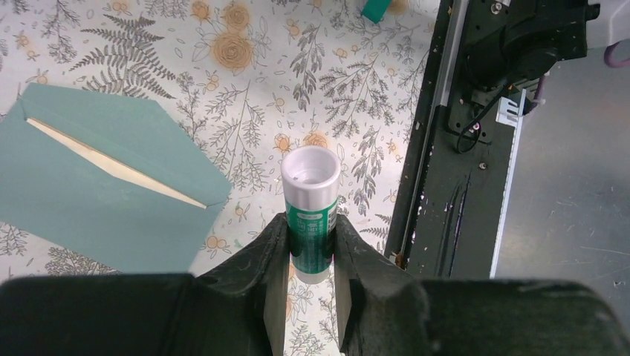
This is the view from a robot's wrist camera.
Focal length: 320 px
the glue stick - width (centimeters) = 1.8
the floral cloth camera depth (centimeters) = 36.9
line length the glue stick seen at column 311, row 165 to the floral cloth seen at column 276, row 76 (centimeters) = 28.9
